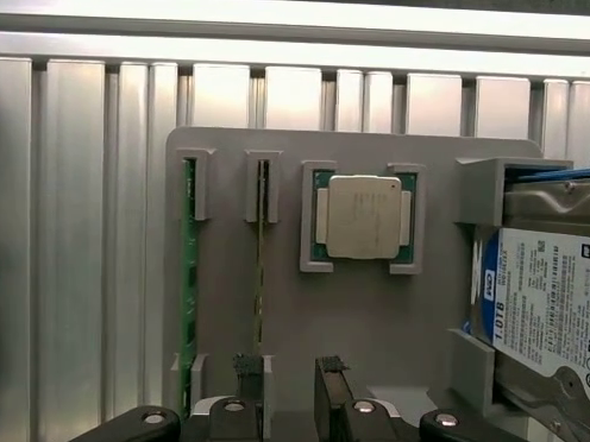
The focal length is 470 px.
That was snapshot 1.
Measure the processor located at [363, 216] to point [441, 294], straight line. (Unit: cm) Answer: 6.7 centimeters.
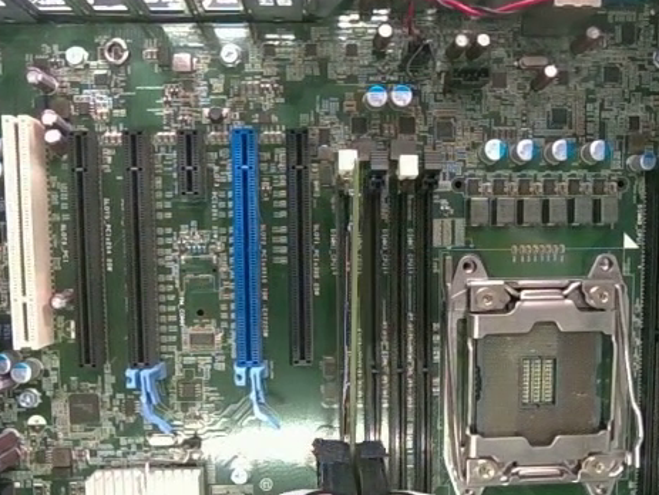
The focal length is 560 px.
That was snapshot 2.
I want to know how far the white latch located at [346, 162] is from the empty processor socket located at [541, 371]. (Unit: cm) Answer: 11.6 centimeters.
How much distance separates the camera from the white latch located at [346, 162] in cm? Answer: 20.7 centimeters.
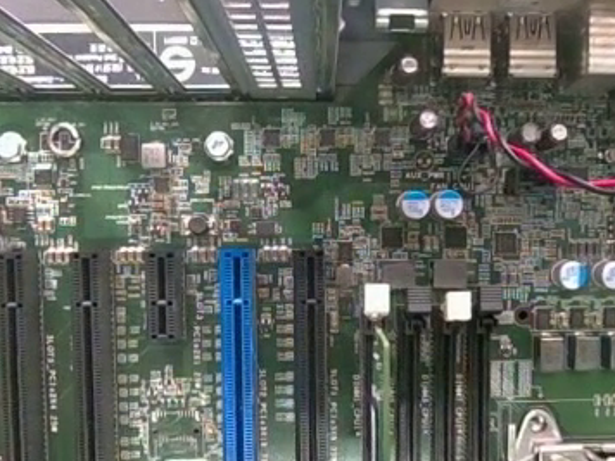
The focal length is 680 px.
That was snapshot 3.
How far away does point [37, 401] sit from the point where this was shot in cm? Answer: 19.9 centimeters.
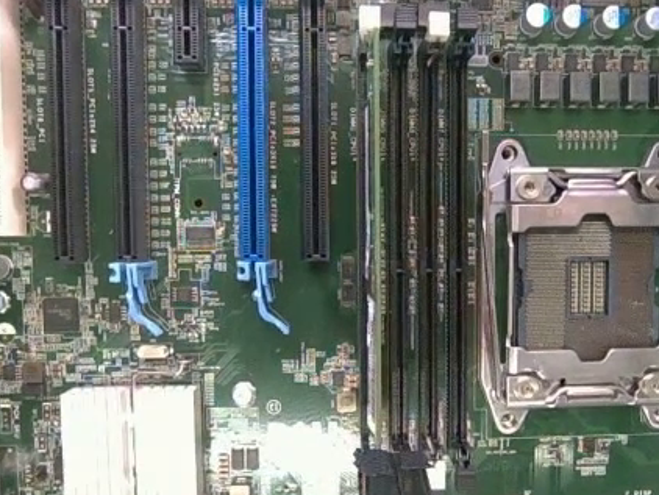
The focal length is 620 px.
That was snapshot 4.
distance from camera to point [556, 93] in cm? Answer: 20.8 centimeters.
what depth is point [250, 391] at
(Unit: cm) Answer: 21.6 centimeters.
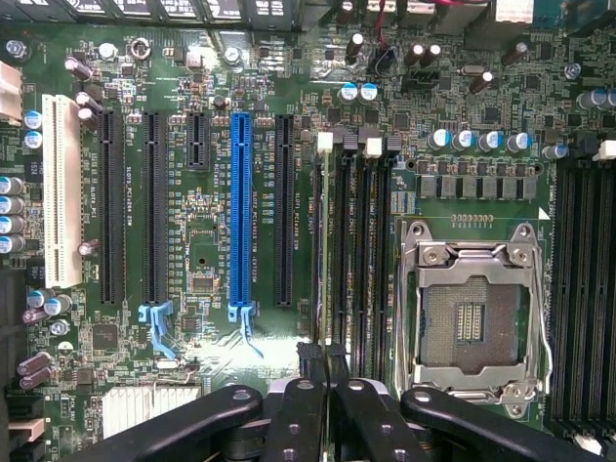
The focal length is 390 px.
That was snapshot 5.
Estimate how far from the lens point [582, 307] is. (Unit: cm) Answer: 20.0 centimeters.
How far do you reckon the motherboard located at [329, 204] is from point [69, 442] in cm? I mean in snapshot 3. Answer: 10.3 centimeters.
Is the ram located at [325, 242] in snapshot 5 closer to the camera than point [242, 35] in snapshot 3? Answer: No.
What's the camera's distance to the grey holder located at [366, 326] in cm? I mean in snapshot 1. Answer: 26.2 centimeters.
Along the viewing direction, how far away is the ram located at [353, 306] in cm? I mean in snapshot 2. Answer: 21.6 centimeters.
